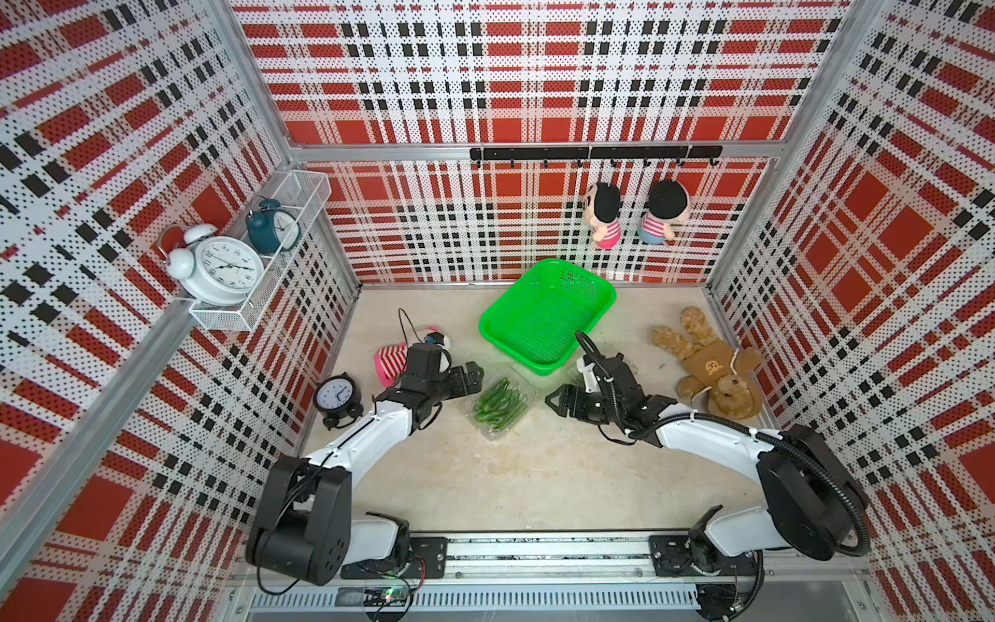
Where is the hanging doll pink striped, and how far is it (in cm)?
(601, 206), 96.5 cm
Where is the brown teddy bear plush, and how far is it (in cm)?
(728, 377), 89.9 cm
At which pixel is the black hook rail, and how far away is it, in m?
(645, 153), 0.896 m
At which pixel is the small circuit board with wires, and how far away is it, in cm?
(381, 595), 71.0 cm
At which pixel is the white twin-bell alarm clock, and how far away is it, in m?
(212, 270), 0.623 m
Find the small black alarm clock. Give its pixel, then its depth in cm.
(337, 399), 95.4 cm
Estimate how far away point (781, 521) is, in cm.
46.1
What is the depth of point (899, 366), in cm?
67.1
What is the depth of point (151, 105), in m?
0.59
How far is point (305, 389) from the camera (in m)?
1.00
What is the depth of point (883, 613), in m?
0.70
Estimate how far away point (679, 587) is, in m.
0.72
